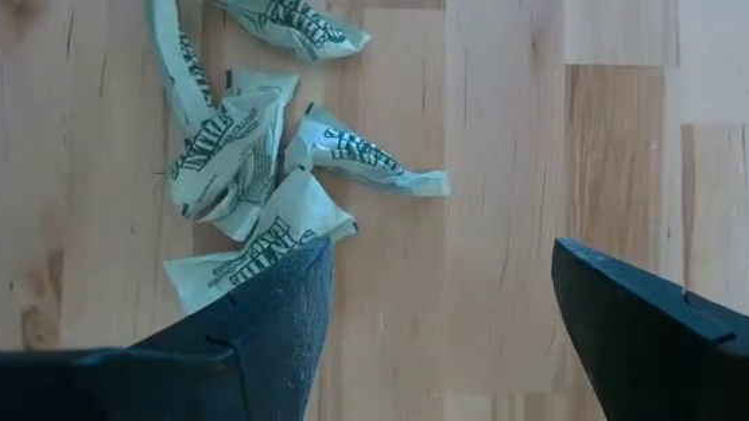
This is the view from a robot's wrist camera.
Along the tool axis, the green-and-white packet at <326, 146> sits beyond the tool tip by 41 mm.
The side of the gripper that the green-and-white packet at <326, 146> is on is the left.
